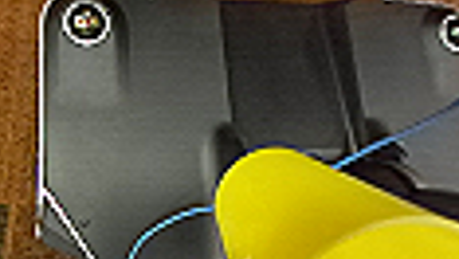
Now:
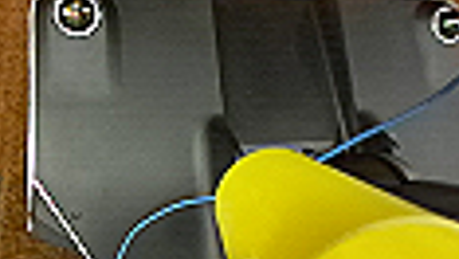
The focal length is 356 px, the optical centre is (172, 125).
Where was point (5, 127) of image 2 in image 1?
[13, 160]
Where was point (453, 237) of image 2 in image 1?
on the gripper
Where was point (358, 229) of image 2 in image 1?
on the gripper
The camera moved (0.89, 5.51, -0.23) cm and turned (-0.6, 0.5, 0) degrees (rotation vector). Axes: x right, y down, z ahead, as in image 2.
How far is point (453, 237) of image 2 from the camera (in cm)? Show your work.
Same point in image 1: it moves with the camera, so can't triangulate
Depth: about 9.7 cm
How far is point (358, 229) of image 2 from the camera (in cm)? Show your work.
Same point in image 1: it moves with the camera, so can't triangulate
Depth: about 9.9 cm
